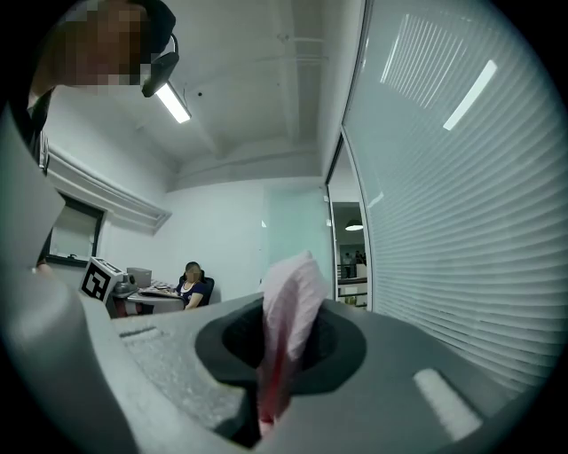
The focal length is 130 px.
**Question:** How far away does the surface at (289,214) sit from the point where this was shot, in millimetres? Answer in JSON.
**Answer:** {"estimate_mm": 1839}

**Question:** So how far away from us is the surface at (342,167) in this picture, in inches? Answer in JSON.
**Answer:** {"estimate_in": 84.4}

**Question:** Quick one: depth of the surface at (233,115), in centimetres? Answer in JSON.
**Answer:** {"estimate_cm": 182.4}

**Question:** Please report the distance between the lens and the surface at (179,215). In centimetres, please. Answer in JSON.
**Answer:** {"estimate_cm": 211.3}

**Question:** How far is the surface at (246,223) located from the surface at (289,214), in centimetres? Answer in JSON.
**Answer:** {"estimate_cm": 64.0}

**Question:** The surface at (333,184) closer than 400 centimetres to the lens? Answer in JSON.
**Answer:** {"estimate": true}

